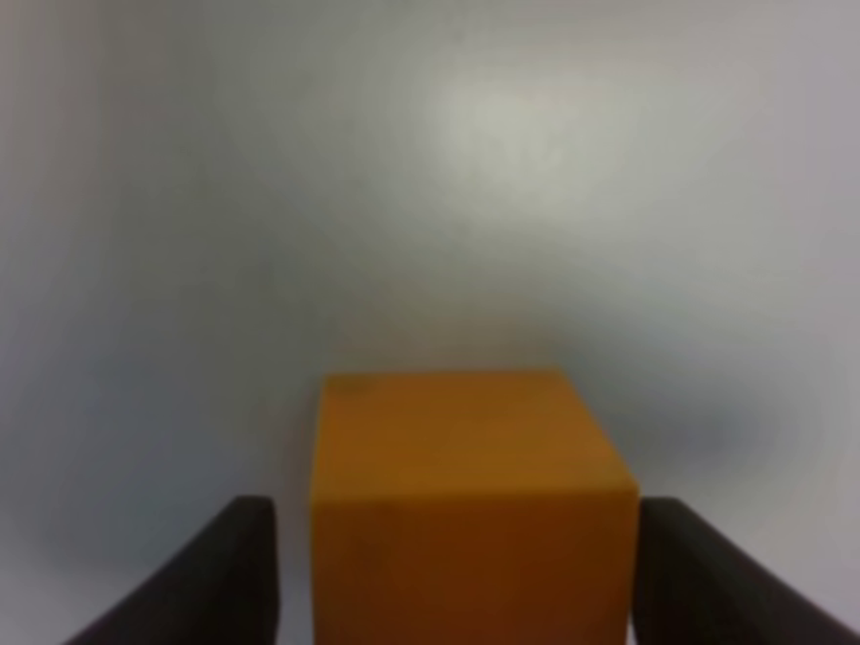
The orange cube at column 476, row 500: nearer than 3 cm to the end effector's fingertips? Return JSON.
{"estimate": true}
